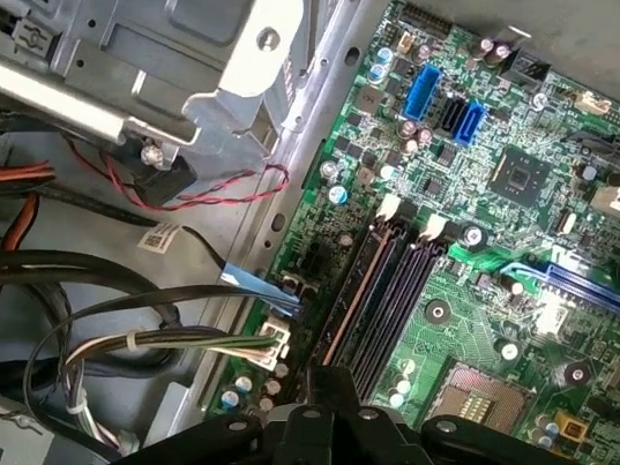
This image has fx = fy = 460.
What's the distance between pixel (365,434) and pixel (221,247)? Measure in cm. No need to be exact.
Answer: The estimated distance from pixel (221,247) to pixel (365,434) is 14 centimeters.
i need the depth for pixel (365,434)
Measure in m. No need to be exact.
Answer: The depth of pixel (365,434) is 0.10 meters.
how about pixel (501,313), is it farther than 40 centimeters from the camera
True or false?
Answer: false
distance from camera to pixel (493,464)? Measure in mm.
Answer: Measured from the camera, pixel (493,464) is 93 millimeters away.
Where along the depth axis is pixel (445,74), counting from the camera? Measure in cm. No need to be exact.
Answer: The distance between the lens and pixel (445,74) is 21 centimeters.
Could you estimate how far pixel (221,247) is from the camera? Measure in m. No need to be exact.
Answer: In camera coordinates, pixel (221,247) has a depth of 0.22 meters.
